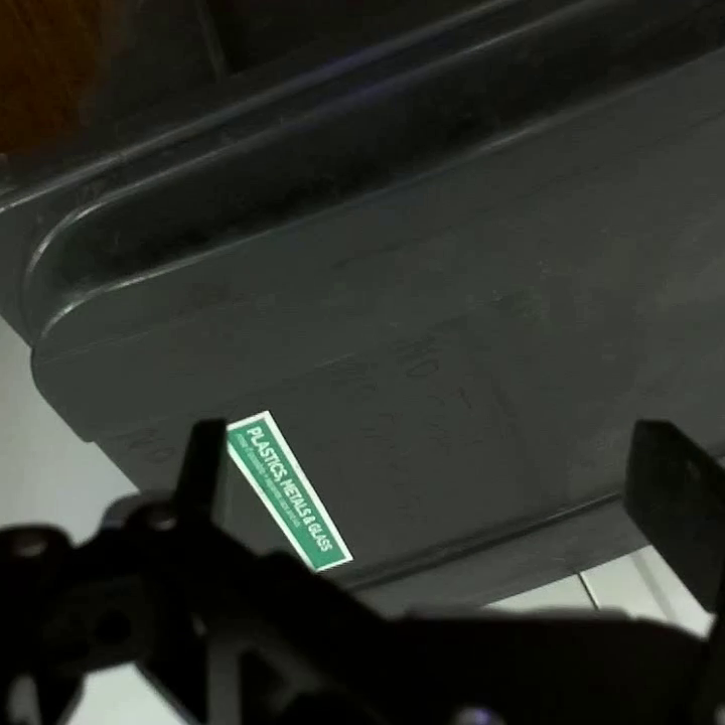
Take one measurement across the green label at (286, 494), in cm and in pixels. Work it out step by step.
True size ≈ 3.3 cm
Opposite edges: (265, 507), (309, 481)
Apparent size = sqrt((309 - 265)^2 + (507 - 481)^2) = 51 px
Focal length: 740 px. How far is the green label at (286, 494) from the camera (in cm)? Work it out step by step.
Distance = focal length * true size / apparent size = 740 * 3.3 / 51 = 47.9 cm
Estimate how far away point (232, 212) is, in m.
0.32
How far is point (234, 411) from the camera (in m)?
0.39
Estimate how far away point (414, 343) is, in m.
0.38
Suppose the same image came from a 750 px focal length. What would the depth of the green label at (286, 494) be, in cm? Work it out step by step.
Distance = focal length * true size / apparent size = 750 * 3.3 / 51 = 48.5 cm
